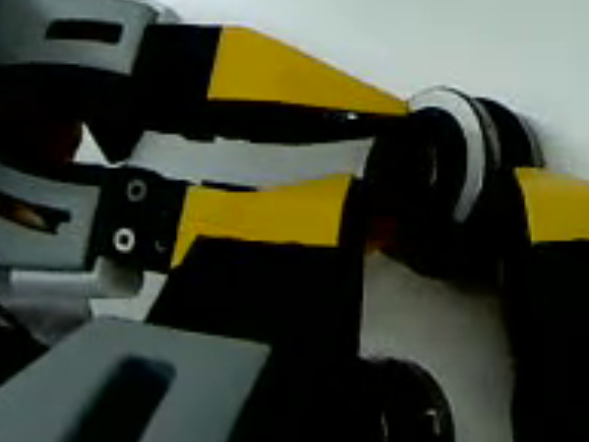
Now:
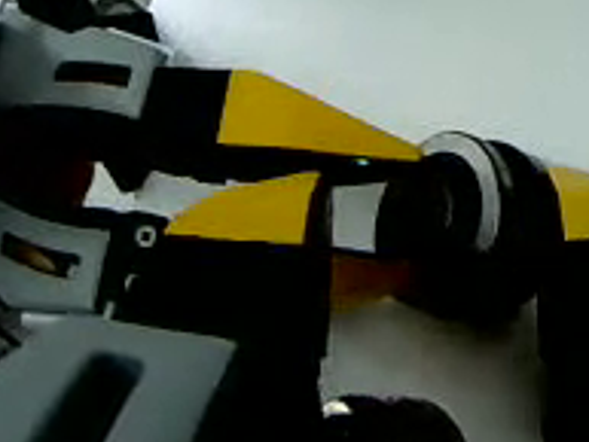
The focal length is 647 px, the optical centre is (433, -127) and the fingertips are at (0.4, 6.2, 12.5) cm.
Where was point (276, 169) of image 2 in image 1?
[268, 129]
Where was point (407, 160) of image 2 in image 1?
[395, 114]
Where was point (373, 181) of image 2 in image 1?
[361, 136]
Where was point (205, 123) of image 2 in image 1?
[196, 79]
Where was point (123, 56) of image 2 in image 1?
[115, 14]
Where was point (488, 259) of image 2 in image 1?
[466, 224]
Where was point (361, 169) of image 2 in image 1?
[350, 123]
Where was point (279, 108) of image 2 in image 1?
[269, 63]
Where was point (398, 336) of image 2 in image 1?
[382, 293]
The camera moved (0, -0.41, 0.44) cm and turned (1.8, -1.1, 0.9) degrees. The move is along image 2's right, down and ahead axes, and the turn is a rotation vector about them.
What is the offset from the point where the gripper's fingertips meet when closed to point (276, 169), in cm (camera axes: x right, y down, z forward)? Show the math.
Same point in image 1: (268, 129)
Lens distortion: too large to triangulate
Depth ~ 13.2 cm
Right of the camera ~ -3.5 cm
Down from the camera ~ 6.7 cm
From the fingertips = (right, down, depth) - fingertips = (-3.5, 6.7, 13.2) - (0.4, 6.2, 12.5) = (-3.9, 0.5, 0.7) cm
Would the fingertips close on that exact spot? maybe
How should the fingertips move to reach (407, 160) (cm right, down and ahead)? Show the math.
Same point in image 1: (395, 114)
Lens distortion: too large to triangulate
Depth ~ 13.2 cm
Right of the camera ~ -0.6 cm
Down from the camera ~ 6.3 cm
From the fingertips = (right, down, depth) - fingertips = (-0.6, 6.3, 13.2) - (0.4, 6.2, 12.5) = (-1.0, 0.1, 0.7) cm
Would the fingertips close on that exact spot? maybe
